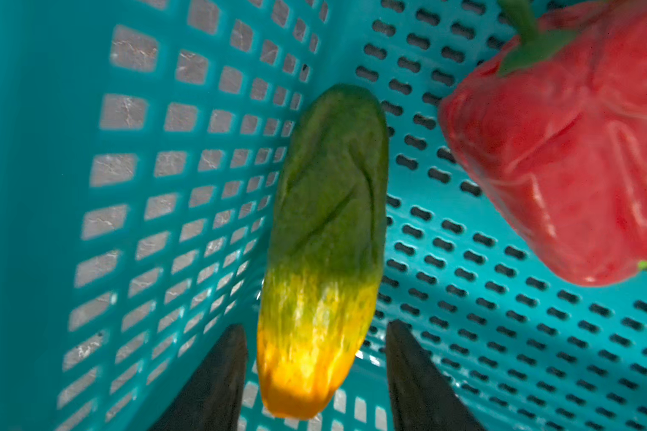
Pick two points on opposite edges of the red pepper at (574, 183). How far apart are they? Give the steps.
Actual size ≈ 8.1 cm
Endpoints: (574, 6), (574, 283)
Size in pixels = 283 - 6 = 277 px
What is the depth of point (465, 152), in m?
0.092
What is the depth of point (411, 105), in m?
0.123
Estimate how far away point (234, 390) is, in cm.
8.4
